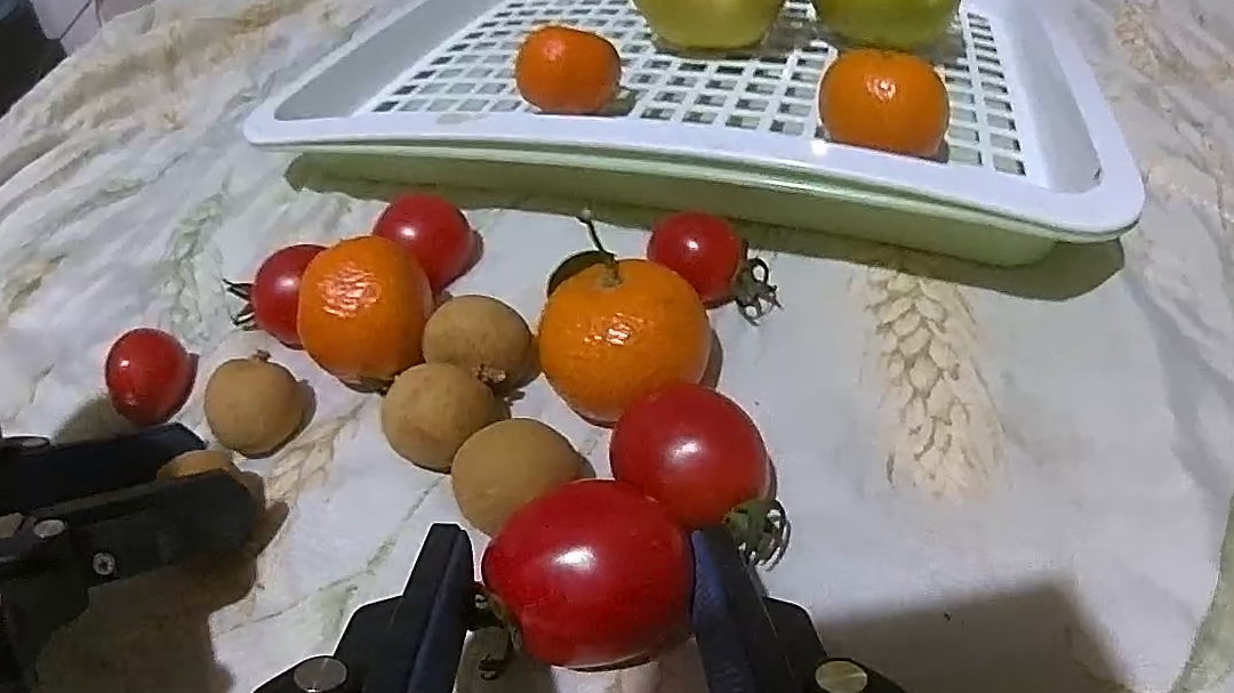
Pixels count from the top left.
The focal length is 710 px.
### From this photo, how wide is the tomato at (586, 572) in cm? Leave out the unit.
3.1

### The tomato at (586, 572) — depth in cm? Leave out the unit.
10.6

